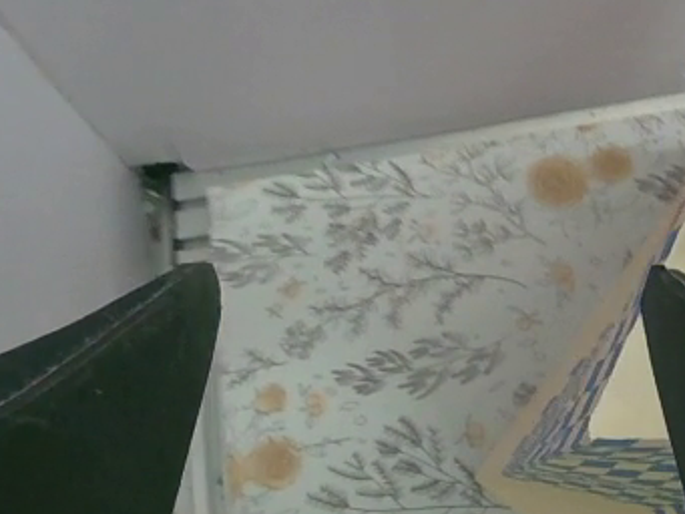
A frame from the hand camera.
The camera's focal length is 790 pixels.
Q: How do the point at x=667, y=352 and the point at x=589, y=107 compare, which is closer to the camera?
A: the point at x=667, y=352
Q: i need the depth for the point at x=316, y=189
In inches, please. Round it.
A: 22in
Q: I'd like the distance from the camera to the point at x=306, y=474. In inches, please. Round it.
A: 19in
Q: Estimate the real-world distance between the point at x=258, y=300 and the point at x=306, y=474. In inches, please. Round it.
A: 4in
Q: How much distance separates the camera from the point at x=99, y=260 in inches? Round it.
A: 19in
